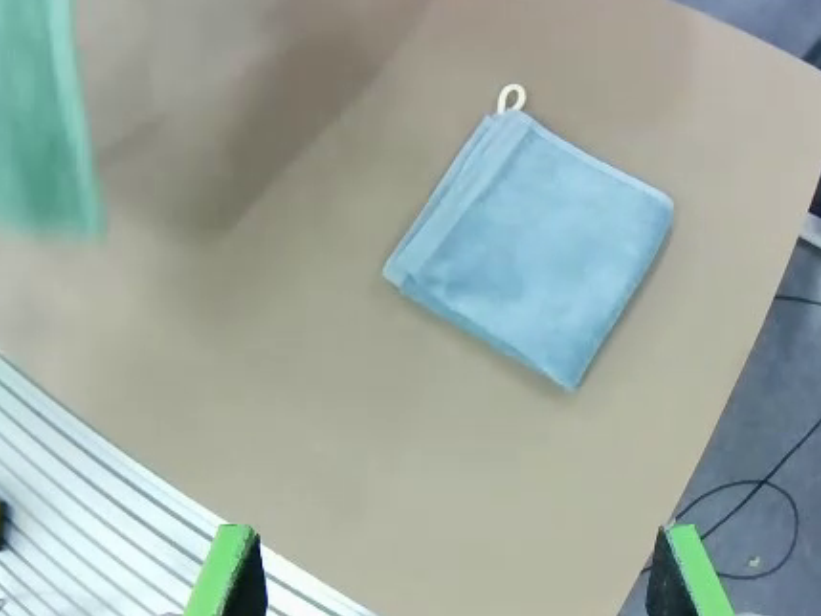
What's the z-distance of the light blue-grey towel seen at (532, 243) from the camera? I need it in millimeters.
537 mm.

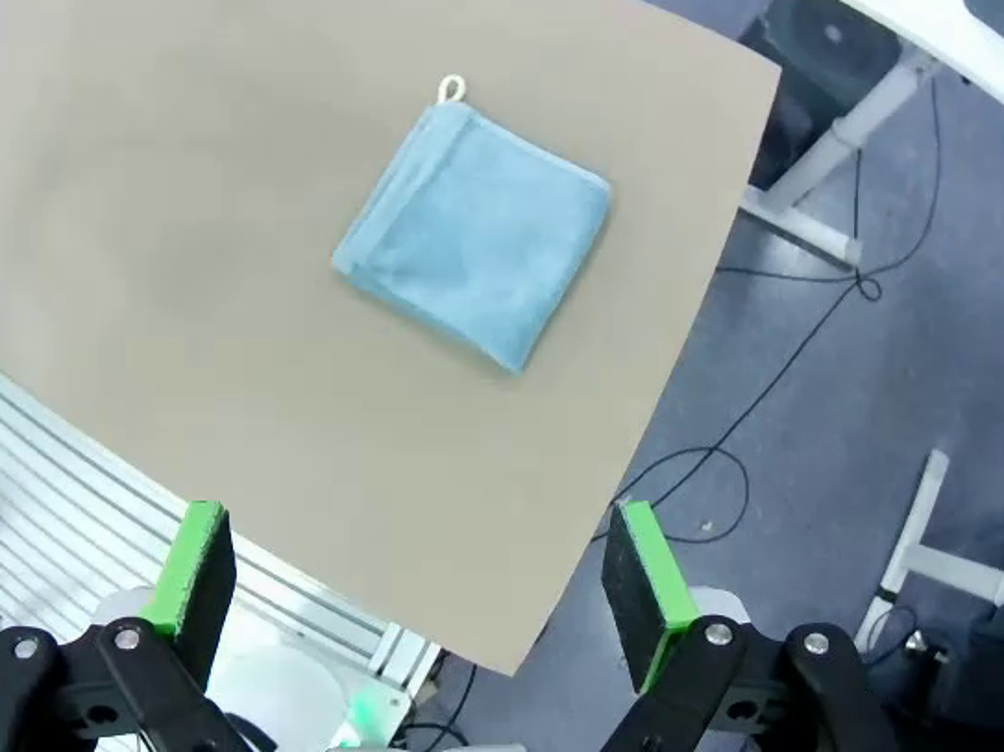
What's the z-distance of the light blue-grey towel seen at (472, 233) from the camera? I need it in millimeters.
537 mm.

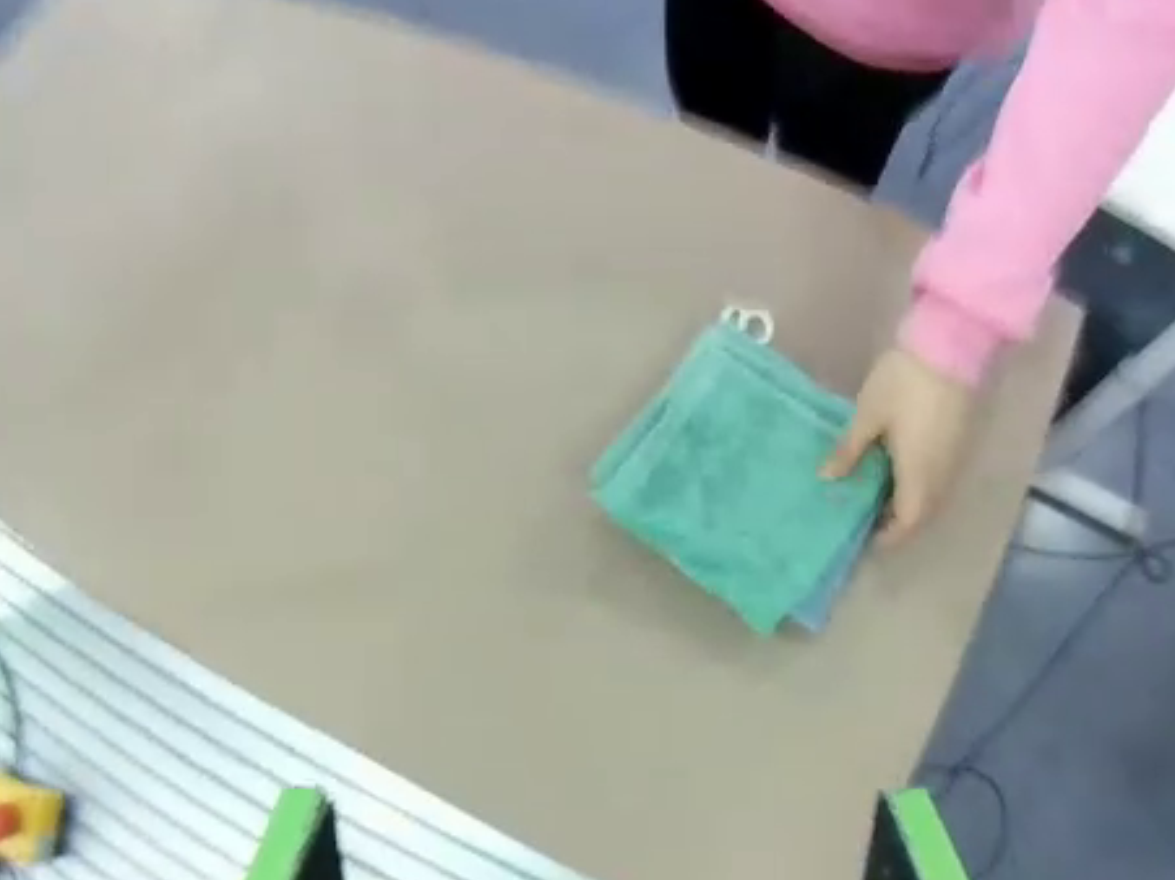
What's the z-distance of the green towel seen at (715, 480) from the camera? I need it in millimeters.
670 mm.

